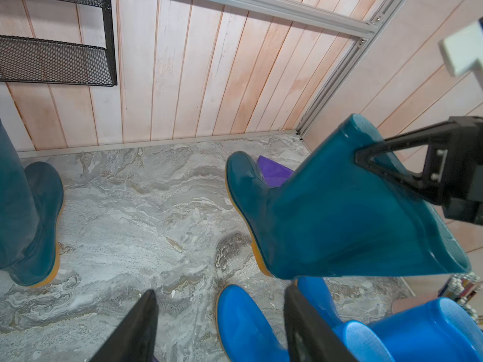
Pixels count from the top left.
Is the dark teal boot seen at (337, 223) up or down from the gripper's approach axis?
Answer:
down
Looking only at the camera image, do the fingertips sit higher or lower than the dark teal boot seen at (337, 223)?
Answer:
lower
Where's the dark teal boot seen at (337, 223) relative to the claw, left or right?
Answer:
right
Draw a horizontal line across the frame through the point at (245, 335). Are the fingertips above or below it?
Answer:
above
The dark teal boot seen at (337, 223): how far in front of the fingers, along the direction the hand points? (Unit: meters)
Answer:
0.15
